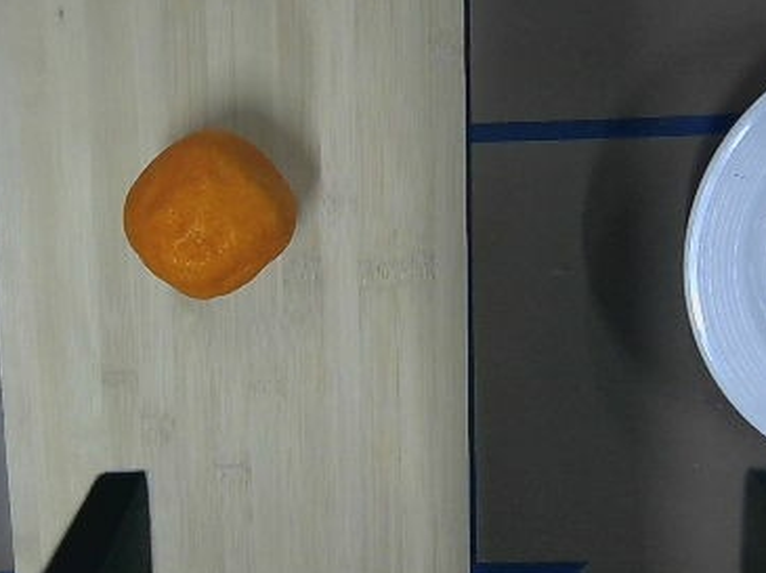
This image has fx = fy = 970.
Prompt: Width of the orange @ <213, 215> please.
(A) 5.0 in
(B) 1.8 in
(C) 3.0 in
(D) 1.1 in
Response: (C) 3.0 in

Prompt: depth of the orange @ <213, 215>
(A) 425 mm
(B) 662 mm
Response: (A) 425 mm

